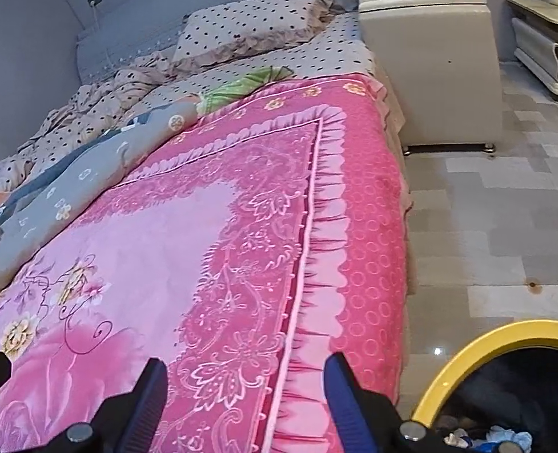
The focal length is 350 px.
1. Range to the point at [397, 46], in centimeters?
102.6 centimeters
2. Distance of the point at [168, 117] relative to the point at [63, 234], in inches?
15.8 inches
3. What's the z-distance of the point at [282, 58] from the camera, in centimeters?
128.5 centimeters
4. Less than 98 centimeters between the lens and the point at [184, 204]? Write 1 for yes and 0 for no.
1
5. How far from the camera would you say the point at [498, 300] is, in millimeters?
768 millimeters
